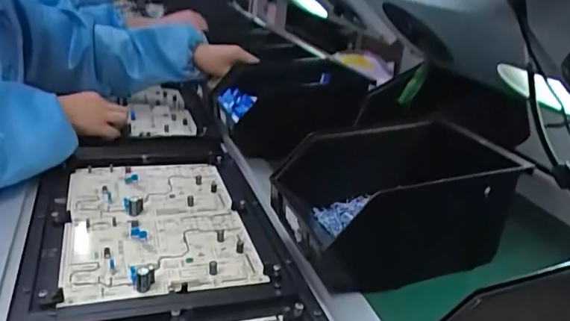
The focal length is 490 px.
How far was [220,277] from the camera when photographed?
507 millimetres

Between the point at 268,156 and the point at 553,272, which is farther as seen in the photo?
the point at 268,156

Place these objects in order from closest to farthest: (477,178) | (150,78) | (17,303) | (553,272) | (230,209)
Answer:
(553,272) < (17,303) < (477,178) < (230,209) < (150,78)

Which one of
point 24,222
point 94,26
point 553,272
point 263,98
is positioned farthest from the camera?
point 94,26

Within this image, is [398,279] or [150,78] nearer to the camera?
[398,279]

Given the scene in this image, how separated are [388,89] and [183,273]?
464 mm

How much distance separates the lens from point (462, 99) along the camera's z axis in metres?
0.62

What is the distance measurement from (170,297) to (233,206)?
195 mm

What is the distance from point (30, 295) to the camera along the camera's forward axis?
434 millimetres

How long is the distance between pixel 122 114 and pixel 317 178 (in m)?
0.37

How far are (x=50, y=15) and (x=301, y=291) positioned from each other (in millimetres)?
714

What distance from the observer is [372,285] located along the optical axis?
0.49 m

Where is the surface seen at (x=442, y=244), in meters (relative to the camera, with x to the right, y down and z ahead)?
(0.157, 0.083, 0.489)

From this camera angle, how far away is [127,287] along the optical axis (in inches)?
18.63

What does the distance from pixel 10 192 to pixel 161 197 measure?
6.97 inches

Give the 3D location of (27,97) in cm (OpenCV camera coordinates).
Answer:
(-33.9, -8.3, 64.8)

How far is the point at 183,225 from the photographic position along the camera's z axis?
0.60 m

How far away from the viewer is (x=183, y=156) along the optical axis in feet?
2.59

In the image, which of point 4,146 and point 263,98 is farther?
point 263,98

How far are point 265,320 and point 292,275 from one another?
0.07 m

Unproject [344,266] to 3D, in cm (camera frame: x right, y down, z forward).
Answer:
(5.6, 10.0, 46.5)

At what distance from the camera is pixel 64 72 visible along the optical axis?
89.2 cm

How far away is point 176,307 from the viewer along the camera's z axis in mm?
442
